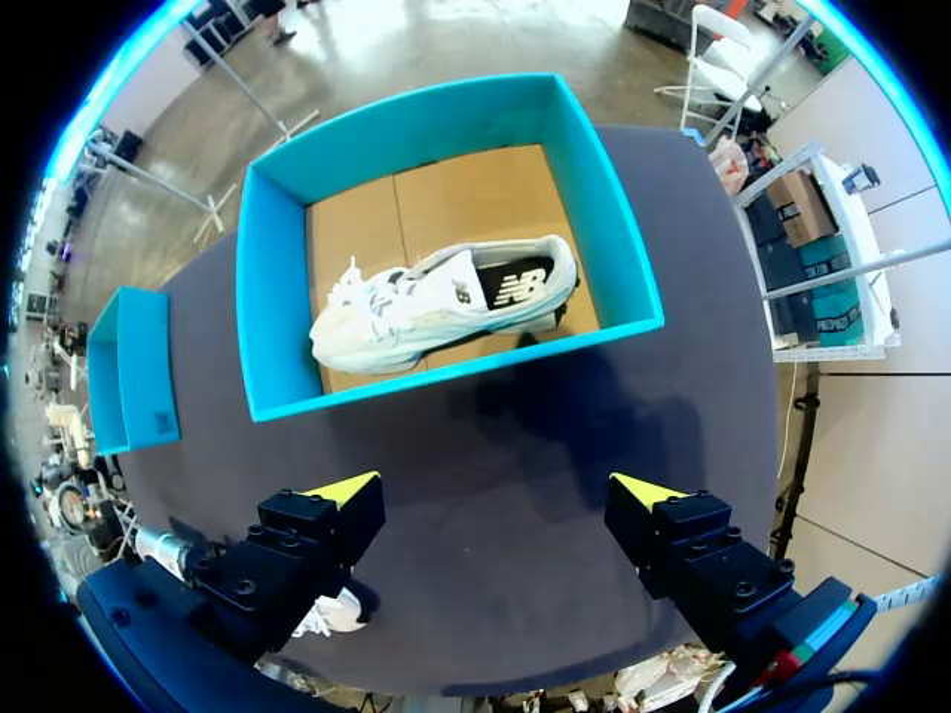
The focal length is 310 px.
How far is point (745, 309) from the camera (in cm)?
36.5
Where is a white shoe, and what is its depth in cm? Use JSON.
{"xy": [446, 305], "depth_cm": 25.2}
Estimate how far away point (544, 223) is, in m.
0.360
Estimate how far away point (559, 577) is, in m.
0.362
